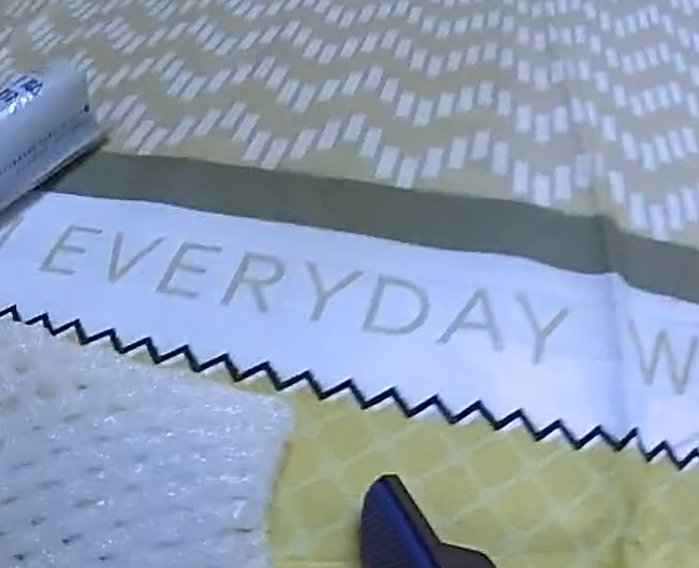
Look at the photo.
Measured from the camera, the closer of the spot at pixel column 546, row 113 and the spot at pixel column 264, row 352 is the spot at pixel column 264, row 352.
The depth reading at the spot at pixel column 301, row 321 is six inches.
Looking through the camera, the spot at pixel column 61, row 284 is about six inches away.
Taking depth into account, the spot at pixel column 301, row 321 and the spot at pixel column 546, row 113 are five inches apart.
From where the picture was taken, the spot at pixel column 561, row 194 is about eight inches away.
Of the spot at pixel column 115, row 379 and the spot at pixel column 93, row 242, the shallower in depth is the spot at pixel column 115, row 379.
